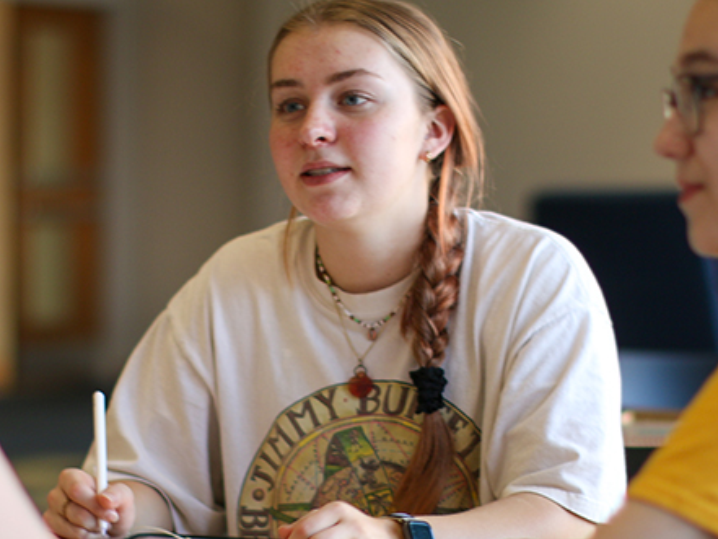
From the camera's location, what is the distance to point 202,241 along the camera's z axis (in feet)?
25.8

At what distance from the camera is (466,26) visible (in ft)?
19.7

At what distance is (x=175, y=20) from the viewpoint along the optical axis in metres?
7.76

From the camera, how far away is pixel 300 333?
1.76 m

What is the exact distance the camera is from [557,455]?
5.05ft

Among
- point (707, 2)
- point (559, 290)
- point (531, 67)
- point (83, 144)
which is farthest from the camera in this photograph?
point (83, 144)

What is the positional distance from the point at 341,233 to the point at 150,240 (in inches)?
246

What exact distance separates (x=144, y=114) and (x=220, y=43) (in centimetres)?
66

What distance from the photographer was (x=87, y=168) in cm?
784

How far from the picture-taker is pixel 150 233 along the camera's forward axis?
788 cm

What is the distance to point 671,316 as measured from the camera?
3.02 metres

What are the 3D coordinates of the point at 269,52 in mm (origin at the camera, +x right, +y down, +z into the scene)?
(-135, -326, 1872)

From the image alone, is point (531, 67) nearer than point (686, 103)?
No

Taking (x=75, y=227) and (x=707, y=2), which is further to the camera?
(x=75, y=227)

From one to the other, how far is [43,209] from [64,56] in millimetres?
964

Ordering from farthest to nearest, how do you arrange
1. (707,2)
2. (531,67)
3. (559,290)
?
(531,67) > (559,290) > (707,2)

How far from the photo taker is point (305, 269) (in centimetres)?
182

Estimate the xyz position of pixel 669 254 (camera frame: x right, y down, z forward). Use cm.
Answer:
(74, -3, 301)

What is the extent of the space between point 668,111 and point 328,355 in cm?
74

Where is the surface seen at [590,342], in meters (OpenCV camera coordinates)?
(0.30, 0.09, 1.62)

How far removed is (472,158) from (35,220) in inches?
249

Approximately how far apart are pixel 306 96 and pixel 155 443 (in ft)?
1.77

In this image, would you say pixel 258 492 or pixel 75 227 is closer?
pixel 258 492
